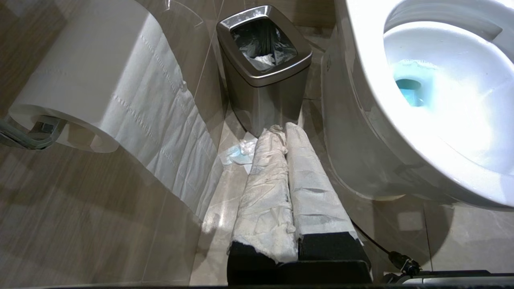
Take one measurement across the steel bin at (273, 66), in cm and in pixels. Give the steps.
Real size ≈ 23.2 cm
Endpoints: (226, 79), (311, 57)
Apparent size = √((311 - 226)² + (79 - 57)²) = 88 px
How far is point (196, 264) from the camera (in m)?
0.685
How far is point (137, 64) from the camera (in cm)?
19.8
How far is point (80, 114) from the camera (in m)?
0.159
